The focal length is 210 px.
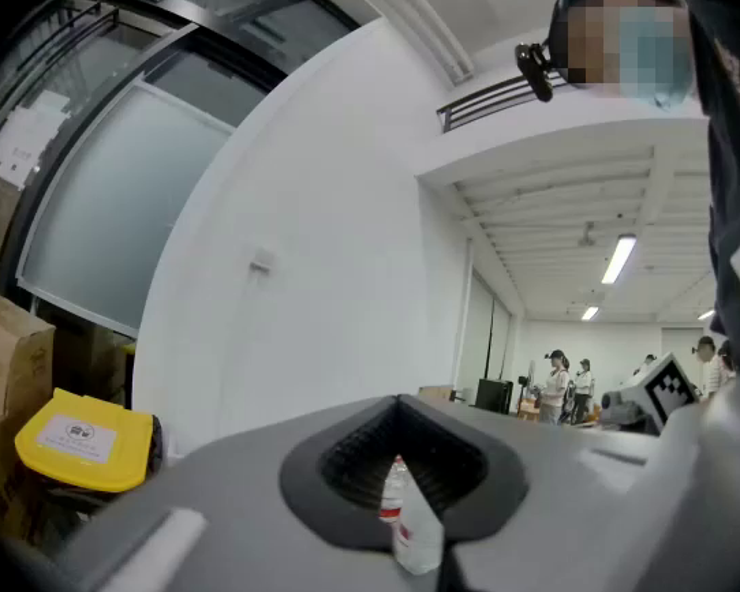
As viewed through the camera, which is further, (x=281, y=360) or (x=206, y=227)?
(x=281, y=360)

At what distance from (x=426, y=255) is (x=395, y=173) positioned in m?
0.672

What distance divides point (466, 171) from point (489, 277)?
2.109 metres

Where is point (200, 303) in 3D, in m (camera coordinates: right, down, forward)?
(-0.623, 0.025, 0.649)

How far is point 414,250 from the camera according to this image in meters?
1.486

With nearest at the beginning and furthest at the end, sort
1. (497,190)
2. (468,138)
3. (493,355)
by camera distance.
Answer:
(468,138) < (497,190) < (493,355)

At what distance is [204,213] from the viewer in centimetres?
64.5

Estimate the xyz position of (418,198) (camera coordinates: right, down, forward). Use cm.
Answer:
(38.1, -79.1, 154.2)

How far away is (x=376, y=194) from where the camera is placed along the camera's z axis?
1.230m

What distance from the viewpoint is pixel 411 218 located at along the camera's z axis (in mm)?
1474

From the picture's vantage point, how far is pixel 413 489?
0.686m

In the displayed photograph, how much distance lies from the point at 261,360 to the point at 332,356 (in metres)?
0.350

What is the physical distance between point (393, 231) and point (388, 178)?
0.383m

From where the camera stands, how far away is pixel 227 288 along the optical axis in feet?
2.352

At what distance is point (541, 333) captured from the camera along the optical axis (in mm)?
4057

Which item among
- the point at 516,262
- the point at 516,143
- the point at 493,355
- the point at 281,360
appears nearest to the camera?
the point at 281,360

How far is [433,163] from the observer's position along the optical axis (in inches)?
55.82

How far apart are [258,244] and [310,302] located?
339 millimetres

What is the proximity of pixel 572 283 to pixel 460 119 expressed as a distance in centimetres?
317.2

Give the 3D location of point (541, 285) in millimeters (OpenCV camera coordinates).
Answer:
(3160, -202, 3095)

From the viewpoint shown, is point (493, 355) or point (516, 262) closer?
point (516, 262)

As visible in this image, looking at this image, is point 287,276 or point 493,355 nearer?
point 287,276

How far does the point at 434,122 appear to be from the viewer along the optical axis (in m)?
1.818
